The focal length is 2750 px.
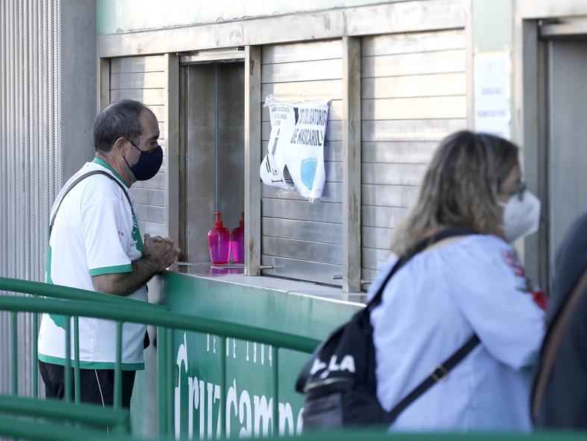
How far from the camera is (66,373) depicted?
1050cm

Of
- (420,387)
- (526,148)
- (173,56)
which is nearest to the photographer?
(420,387)

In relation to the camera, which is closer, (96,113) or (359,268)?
(359,268)

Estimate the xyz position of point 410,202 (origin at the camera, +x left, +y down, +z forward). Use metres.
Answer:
(-0.46, -0.07, 10.71)

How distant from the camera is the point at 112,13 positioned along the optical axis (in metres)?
15.4

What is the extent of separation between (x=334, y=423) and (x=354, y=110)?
411cm

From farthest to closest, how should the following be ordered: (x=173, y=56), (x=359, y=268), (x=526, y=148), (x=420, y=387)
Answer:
(x=173, y=56) > (x=359, y=268) > (x=526, y=148) > (x=420, y=387)

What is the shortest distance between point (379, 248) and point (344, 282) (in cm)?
33

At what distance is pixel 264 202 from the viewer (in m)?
13.1

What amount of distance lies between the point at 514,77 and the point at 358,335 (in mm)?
2331

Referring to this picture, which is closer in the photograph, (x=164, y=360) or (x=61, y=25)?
(x=164, y=360)

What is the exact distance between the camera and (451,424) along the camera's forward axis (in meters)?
7.19

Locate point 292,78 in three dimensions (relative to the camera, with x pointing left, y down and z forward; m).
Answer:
(0.01, -0.64, 12.41)

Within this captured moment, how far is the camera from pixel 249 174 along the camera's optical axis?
1306 cm

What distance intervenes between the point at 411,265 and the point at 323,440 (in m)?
2.67

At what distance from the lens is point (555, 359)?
6.67 metres

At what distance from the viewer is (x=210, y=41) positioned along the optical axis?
530 inches

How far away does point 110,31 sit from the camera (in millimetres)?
15449

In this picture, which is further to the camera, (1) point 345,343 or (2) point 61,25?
(2) point 61,25

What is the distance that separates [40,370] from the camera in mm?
12401

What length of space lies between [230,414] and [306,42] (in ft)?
6.03

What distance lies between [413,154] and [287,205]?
2.08m

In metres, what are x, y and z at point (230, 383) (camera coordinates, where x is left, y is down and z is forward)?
(0.30, 0.76, 12.90)
